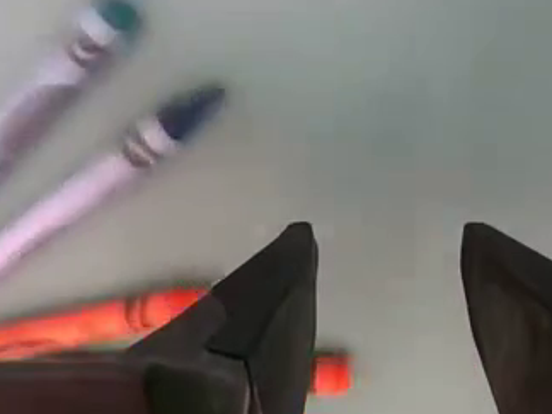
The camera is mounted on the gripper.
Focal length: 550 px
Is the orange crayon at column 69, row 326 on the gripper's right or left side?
Left.
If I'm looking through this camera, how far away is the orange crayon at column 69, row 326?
13.3 cm.
